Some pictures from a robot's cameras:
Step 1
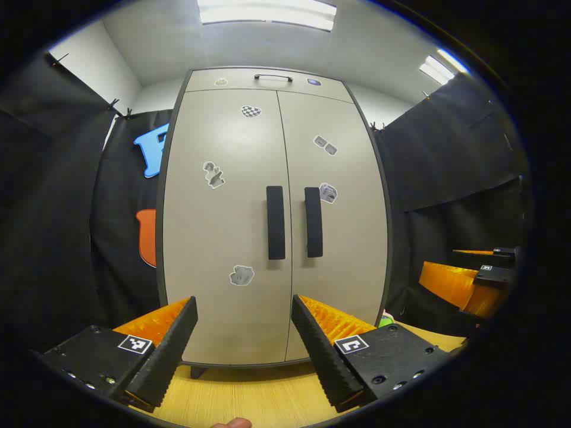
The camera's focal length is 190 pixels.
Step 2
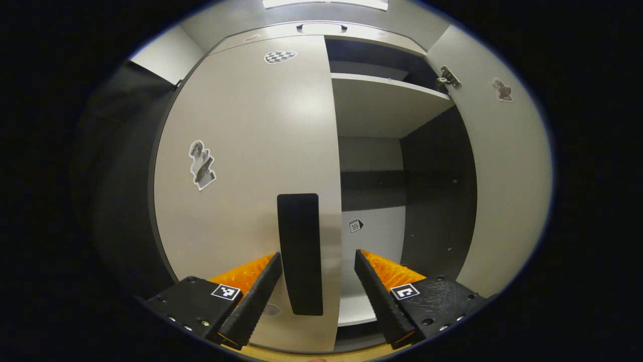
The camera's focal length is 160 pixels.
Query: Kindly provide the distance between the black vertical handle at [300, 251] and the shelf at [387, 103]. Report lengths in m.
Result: 0.298
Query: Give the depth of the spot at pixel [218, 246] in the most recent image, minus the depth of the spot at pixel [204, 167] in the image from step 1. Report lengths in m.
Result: -0.207
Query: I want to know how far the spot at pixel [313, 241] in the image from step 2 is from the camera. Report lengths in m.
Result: 0.112
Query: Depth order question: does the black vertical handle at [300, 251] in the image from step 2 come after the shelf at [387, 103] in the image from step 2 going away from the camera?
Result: No.
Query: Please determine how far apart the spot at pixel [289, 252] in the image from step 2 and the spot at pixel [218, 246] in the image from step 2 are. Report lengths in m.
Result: 0.095
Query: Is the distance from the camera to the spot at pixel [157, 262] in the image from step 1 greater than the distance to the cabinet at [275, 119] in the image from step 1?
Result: No.
